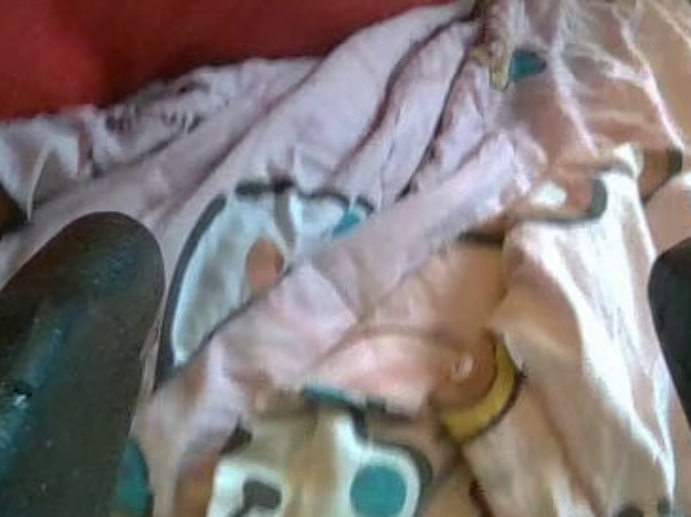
range to the surface at [48, 417] (meters) = 0.067
farther item, the surface at [214, 504] vs the surface at [569, 182] = surface at [569, 182]
sensor-to-surface at [403, 457] distance (meters) = 0.365
the surface at [574, 444] distance from viewpoint (meters) = 0.360
the surface at [442, 382] distance from viewpoint (meters) = 0.386
the surface at [646, 433] depth value (meters) = 0.366
